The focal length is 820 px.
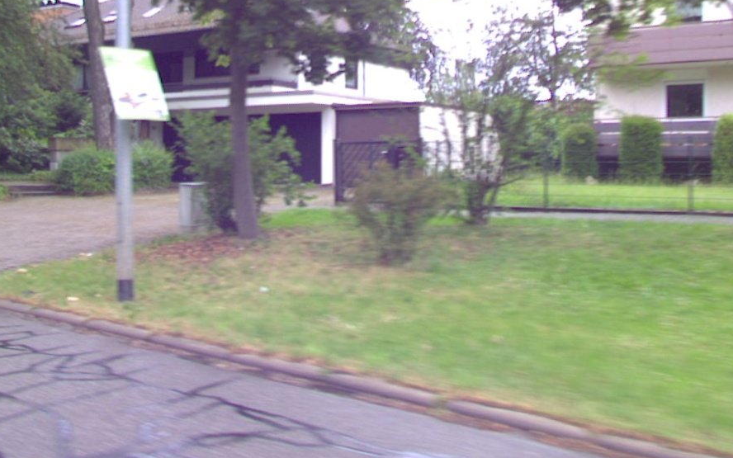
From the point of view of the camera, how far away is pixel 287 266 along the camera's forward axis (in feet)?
33.3

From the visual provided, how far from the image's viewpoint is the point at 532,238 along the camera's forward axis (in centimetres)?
1150

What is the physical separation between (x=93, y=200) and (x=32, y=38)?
15.6 feet

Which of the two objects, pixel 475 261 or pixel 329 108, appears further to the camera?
pixel 329 108

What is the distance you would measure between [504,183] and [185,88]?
23.6 meters

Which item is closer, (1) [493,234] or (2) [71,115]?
(1) [493,234]

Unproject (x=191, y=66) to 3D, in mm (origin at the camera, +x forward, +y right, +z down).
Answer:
(35445, -7754, -6964)

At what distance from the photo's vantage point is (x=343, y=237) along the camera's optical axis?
12041 millimetres

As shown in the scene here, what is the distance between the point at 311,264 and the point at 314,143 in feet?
49.0

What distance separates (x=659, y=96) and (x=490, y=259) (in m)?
19.0

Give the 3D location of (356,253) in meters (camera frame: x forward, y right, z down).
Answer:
(10.90, -0.15, 0.30)

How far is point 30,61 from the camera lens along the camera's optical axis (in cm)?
2128

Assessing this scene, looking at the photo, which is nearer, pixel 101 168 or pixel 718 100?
pixel 101 168

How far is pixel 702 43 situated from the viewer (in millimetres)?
24583

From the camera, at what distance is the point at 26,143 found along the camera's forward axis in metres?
27.7

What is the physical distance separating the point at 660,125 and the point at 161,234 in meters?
16.6

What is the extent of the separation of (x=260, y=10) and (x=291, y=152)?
2664 mm

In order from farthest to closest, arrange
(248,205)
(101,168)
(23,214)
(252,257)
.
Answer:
1. (101,168)
2. (23,214)
3. (248,205)
4. (252,257)

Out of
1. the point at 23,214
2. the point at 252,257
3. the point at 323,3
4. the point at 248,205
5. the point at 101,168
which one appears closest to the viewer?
the point at 323,3

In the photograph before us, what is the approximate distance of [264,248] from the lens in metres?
11.5

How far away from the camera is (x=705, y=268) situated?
9.29m

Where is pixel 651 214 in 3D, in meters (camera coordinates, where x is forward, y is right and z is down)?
(14.47, 4.84, -0.27)

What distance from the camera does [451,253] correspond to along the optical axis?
10.5m
